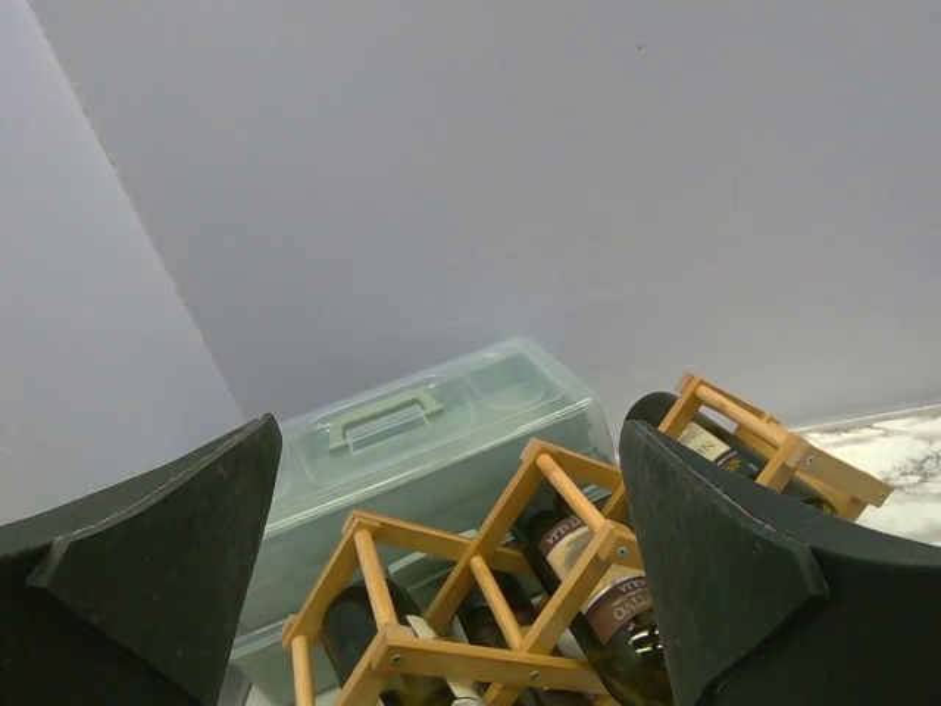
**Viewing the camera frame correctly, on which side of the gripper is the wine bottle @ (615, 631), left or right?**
right

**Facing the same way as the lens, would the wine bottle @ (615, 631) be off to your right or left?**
right

